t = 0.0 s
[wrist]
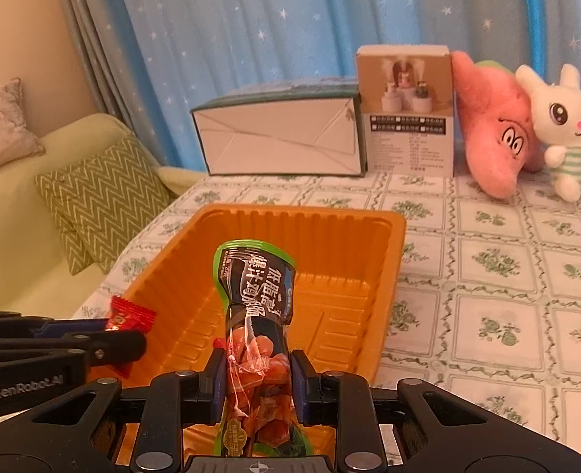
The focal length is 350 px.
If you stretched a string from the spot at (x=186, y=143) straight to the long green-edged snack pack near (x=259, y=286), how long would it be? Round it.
Somewhere around 124 cm.
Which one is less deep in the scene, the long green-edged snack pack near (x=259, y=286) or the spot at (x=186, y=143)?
That would be the long green-edged snack pack near (x=259, y=286).
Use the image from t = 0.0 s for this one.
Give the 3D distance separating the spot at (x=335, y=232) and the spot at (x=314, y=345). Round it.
Close to 11 cm.
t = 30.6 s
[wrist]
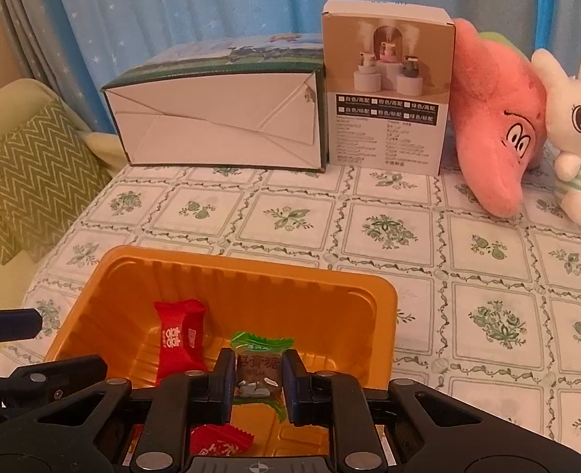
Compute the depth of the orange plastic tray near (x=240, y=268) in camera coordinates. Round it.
Somewhere near 23 cm.
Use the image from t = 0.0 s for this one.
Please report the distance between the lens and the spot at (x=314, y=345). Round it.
Its depth is about 28 cm.
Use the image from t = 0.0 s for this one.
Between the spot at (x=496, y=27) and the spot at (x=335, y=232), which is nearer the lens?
The spot at (x=335, y=232), it seems.
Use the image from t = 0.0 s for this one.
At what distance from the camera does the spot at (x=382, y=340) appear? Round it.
Looks like 20 cm.
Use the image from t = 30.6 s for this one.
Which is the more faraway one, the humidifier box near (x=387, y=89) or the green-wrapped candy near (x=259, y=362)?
The humidifier box is more distant.
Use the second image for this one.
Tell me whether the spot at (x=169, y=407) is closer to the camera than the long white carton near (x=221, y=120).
yes
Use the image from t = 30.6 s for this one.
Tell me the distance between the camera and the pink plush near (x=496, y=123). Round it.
It's about 33 cm away.
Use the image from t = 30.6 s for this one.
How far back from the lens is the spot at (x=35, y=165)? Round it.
Estimated at 83 cm.
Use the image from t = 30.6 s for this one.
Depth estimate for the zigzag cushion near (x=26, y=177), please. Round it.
Roughly 81 cm from the viewpoint.
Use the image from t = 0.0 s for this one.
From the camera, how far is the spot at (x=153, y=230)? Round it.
Roughly 49 cm.
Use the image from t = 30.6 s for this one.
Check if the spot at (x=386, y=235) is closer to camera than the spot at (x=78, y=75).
yes
